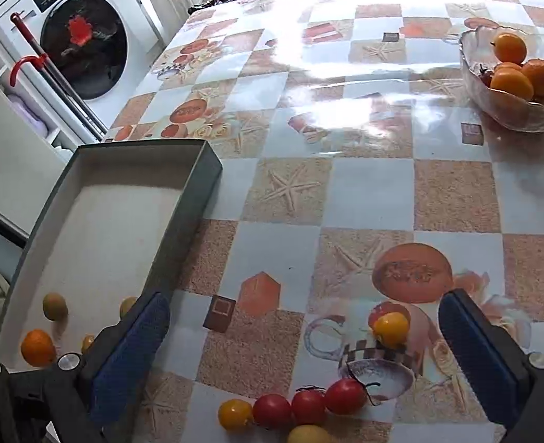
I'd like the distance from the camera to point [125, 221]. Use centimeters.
Approx. 29.4 cm
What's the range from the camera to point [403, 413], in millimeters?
Approx. 152 mm
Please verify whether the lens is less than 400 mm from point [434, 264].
Yes
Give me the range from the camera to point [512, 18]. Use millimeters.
Approx. 276 mm
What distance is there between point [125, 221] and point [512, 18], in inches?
Approx. 21.4 in
